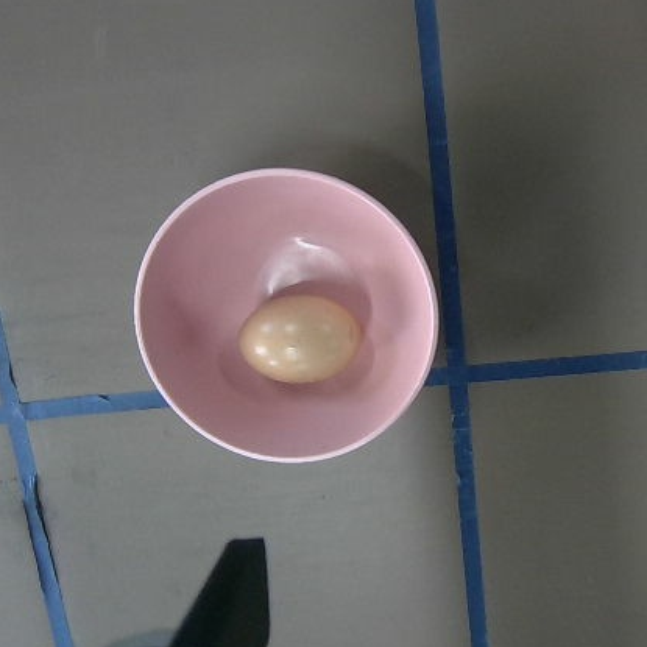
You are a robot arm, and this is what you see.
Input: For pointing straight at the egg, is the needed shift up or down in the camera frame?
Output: Shift up.
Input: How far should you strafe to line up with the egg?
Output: It comes to 2.9 inches left.
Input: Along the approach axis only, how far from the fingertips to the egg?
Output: Close to 7.3 inches.
